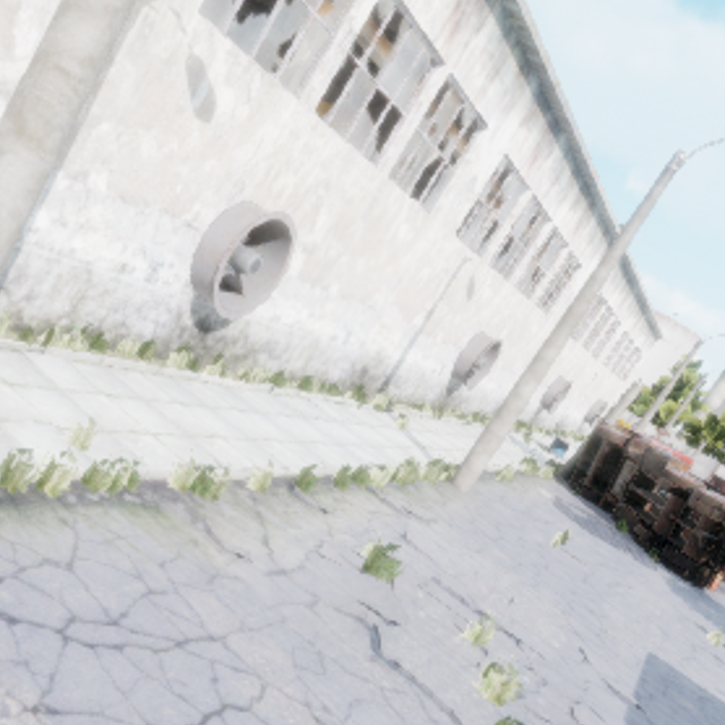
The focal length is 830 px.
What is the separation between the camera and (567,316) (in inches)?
804

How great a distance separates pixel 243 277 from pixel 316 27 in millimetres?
6734

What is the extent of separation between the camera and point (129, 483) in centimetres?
917

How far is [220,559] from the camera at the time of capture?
8.99 metres

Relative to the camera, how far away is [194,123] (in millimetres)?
12766

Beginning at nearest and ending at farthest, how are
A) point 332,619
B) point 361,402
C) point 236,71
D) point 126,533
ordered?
point 126,533
point 332,619
point 236,71
point 361,402

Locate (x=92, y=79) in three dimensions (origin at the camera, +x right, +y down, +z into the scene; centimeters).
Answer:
(-168, -176, 489)

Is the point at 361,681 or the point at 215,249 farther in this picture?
the point at 215,249

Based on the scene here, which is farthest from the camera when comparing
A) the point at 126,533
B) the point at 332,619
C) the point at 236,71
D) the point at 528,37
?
the point at 528,37

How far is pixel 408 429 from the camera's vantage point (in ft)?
82.5

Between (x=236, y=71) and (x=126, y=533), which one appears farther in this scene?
(x=236, y=71)

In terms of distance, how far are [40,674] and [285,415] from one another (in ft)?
39.2

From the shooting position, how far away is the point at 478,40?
1925cm

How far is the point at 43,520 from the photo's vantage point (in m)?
7.35

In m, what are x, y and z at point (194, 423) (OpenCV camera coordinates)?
(-2.71, 0.97, 12.94)

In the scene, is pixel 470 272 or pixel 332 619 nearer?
pixel 332 619

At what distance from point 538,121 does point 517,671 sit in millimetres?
18170

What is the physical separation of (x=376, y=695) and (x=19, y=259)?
7.36m

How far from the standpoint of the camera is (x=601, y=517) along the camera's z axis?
3127cm

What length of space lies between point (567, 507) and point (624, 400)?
8607 mm

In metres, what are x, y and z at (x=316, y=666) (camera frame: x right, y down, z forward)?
(-0.50, 2.89, 8.13)

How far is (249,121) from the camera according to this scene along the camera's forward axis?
1390cm

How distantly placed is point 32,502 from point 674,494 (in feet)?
83.8
